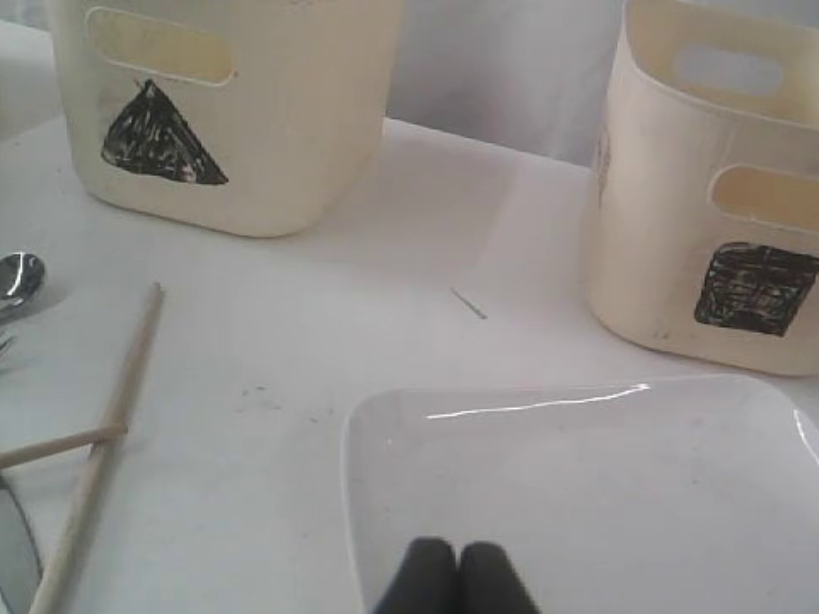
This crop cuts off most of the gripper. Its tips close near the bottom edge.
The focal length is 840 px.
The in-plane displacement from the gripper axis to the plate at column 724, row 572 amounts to 11.4 centimetres to the right and 12.9 centimetres down.
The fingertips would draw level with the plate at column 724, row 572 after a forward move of 19.9 centimetres.
